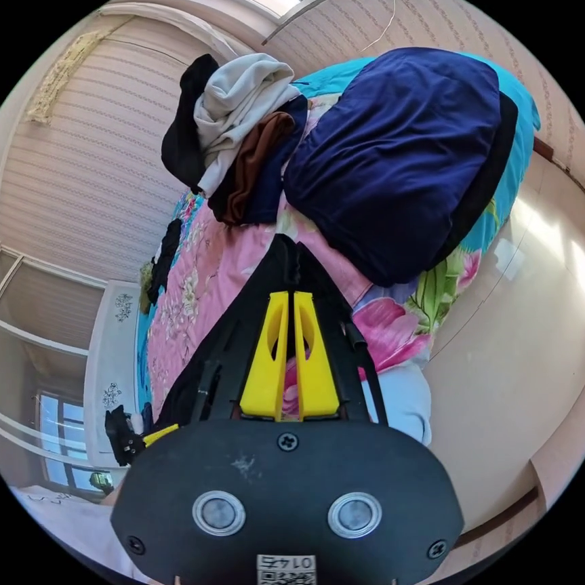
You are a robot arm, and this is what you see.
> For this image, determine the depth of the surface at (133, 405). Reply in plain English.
I'd estimate 1003 millimetres.
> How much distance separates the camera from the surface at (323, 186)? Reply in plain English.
It's 217 millimetres away.
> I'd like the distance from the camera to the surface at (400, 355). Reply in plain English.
198 millimetres, roughly.
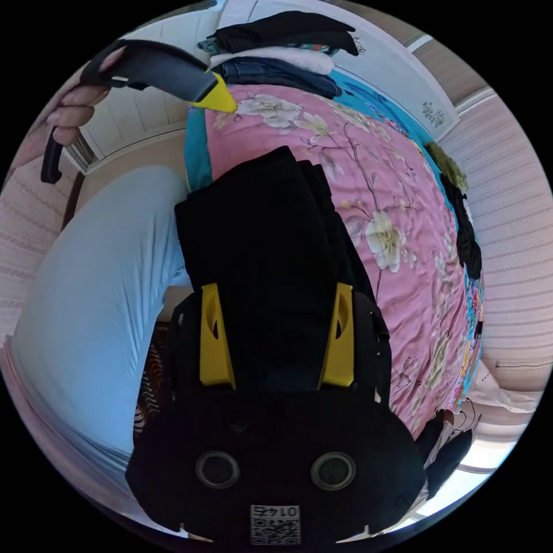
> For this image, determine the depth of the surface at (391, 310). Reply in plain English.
I'd estimate 217 millimetres.
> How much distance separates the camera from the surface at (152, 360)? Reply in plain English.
It's 291 millimetres away.
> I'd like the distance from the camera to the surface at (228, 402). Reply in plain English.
45 millimetres, roughly.
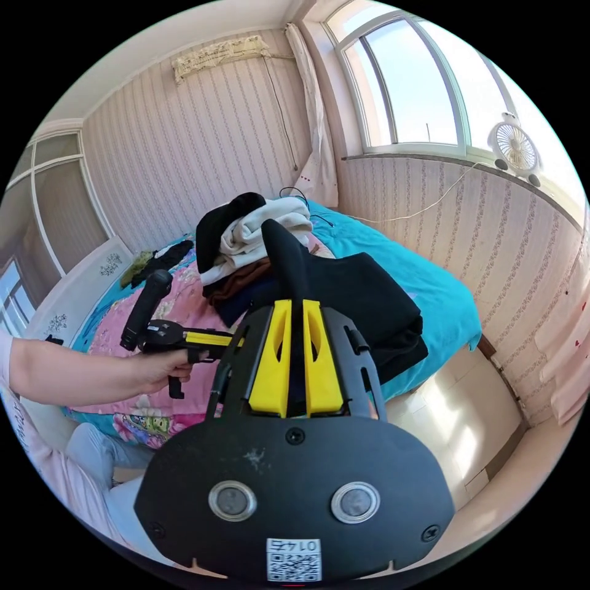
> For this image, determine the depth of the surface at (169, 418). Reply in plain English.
I'd estimate 295 millimetres.
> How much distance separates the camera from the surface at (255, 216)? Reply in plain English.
It's 363 millimetres away.
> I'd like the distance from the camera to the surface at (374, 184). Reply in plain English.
1191 millimetres, roughly.
